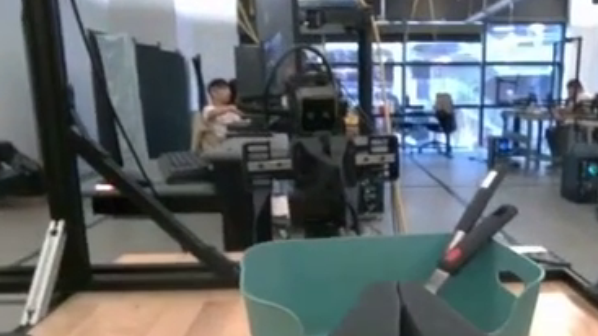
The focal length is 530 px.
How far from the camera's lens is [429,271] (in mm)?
589

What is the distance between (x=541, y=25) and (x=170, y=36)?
12.276 ft

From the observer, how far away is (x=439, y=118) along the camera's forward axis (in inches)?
210.43

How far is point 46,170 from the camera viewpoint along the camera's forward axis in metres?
0.763

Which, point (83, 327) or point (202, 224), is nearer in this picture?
point (83, 327)

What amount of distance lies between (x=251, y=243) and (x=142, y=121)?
3903mm

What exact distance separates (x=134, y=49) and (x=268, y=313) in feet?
16.077

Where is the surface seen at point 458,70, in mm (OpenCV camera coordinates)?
(1656, -998, 5397)

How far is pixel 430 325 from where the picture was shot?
7.9 cm

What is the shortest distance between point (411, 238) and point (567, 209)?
435.6cm

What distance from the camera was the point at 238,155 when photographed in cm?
123.2

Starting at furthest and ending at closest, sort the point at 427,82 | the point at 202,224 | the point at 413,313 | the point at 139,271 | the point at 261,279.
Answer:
the point at 427,82
the point at 202,224
the point at 139,271
the point at 261,279
the point at 413,313

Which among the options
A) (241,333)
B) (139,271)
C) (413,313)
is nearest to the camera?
(413,313)

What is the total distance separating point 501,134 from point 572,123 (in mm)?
767

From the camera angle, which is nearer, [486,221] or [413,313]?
[413,313]

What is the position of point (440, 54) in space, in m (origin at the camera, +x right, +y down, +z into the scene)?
(1.465, -1.159, 5.403)

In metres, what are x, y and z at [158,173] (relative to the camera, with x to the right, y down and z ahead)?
(-0.364, 0.018, 1.436)

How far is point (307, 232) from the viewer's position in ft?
2.527

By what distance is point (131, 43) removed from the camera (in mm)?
4945

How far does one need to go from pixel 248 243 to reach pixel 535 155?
15.761 feet

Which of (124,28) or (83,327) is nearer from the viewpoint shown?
(83,327)

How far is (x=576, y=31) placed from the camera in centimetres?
512.1

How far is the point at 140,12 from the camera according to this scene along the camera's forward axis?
5.531 m
